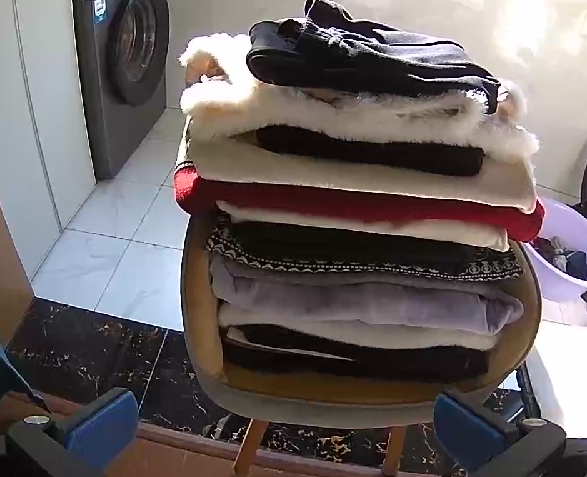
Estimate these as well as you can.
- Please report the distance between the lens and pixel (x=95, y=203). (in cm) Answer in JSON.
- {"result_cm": 151.3}
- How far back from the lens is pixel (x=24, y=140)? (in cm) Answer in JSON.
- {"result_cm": 109.7}
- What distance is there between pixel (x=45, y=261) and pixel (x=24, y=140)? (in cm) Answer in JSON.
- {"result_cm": 39.8}
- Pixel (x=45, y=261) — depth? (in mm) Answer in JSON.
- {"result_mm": 1302}
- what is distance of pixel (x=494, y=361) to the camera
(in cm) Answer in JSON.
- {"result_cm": 66.6}
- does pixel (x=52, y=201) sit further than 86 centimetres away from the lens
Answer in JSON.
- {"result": true}
